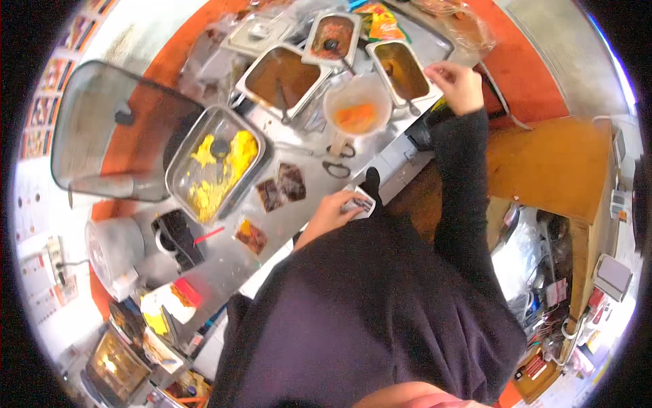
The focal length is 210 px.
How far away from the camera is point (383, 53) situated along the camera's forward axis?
1.425 feet

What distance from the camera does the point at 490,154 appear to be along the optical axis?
627mm

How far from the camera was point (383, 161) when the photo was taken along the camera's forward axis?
1.343 meters

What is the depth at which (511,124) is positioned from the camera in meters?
0.595

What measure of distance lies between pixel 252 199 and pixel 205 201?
0.152 meters

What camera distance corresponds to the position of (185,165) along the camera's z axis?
48.8 cm

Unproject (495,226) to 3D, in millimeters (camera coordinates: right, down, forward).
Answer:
(580, 77, 569)

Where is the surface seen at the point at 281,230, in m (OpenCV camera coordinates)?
(-0.137, 0.067, 0.548)

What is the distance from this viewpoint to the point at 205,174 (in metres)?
0.520

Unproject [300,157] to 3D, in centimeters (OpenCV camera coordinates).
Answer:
(-8.2, -12.3, 52.1)

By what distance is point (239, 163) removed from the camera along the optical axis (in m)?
0.463

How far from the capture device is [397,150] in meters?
1.347

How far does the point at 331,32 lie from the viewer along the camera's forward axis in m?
0.397
